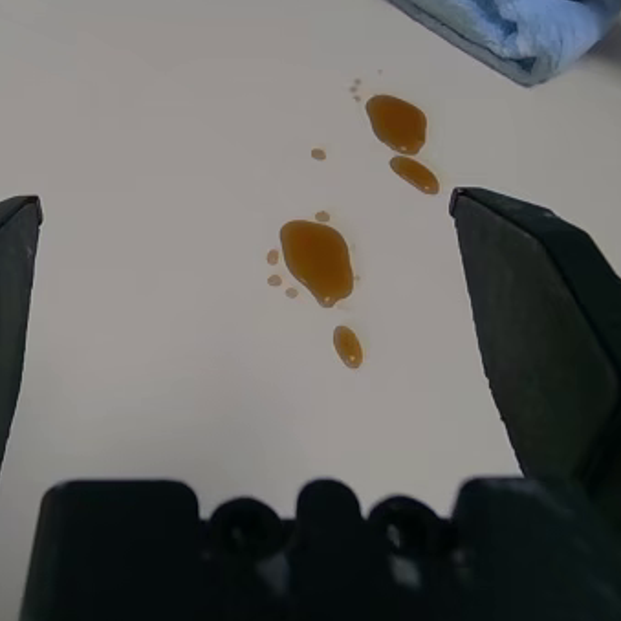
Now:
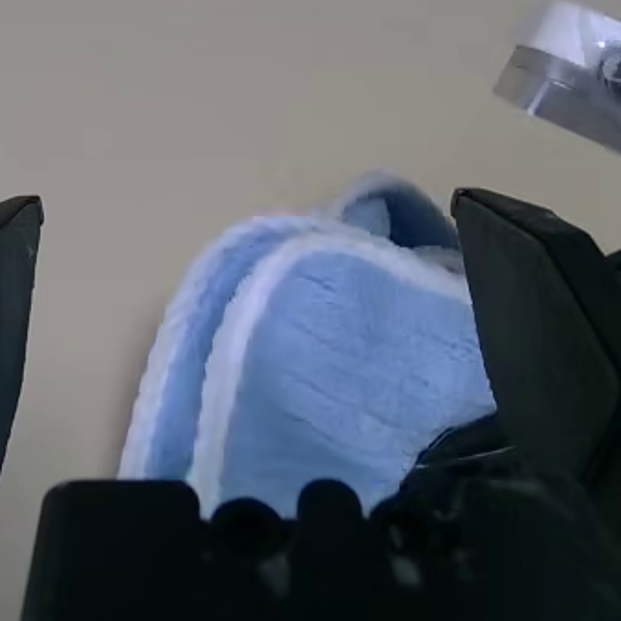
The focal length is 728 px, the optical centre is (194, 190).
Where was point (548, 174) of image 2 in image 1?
[473, 133]
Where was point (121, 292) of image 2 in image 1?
[60, 197]
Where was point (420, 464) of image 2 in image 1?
hidden
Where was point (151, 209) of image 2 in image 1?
[96, 126]
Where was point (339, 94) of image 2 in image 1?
[289, 39]
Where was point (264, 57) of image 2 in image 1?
out of view
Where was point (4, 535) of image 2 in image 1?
out of view
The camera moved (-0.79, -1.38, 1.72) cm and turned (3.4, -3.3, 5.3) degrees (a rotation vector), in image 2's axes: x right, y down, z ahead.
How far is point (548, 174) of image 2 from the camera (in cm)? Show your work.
Match in image 1: (473, 133)
Lens distortion: small
Without the rotation = (473, 133) rotated by (-3.4, 3.3, -5.3) degrees = (516, 147)
Parallax in x = 516 - 548 = -32 px
Pixels from centre = 516 - 194 = 322 px
Depth = (focal length * move right - pixels from centre * move ahead) / parallax = (728 * (-0.79) - 322 * 1.72) / (-32) = (-575.12 - 553.84) / (-32) = -1128.96 / (-32) = 35.3 cm
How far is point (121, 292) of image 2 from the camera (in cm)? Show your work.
Match in image 1: (60, 197)
Lens distortion: small
Without the rotation = (60, 197) rotated by (-3.4, 3.3, -5.3) degrees = (106, 250)
Parallax in y = 250 - 292 = -42 px
Pixels from centre = 250 - 190 = 60 px
Depth = (focal length * move down - pixels from centre * move ahead) / parallax = (728 * (-1.38) - 60 * 1.72) / (-42) = (-1004.64 - 103.2) / (-42) = -1107.84 / (-42) = 26.4 cm
